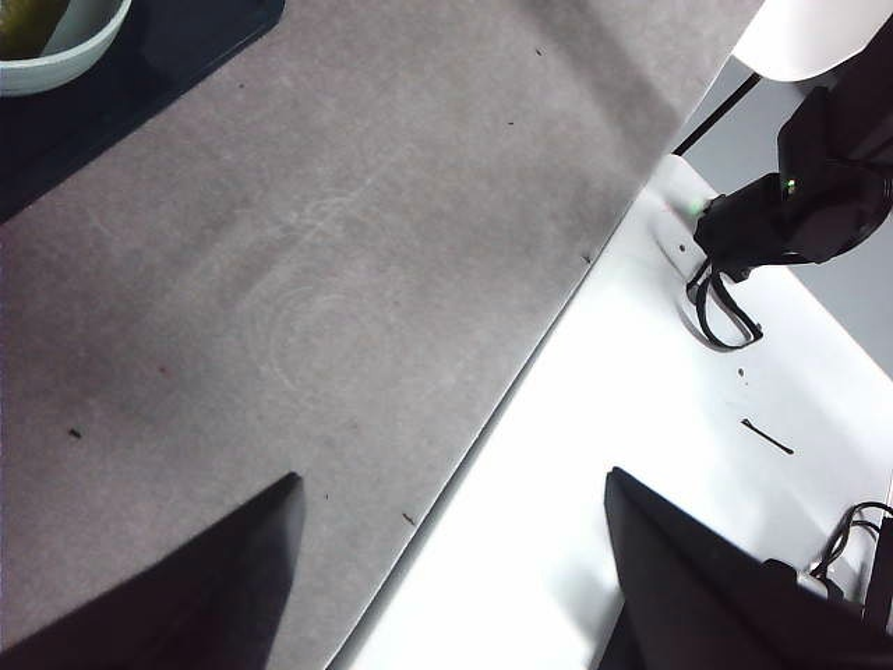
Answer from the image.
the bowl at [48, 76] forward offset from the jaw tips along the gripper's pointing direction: 18cm
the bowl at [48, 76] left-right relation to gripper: left
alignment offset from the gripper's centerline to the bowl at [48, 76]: 17cm to the left and 8cm up
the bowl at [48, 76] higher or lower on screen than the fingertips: higher
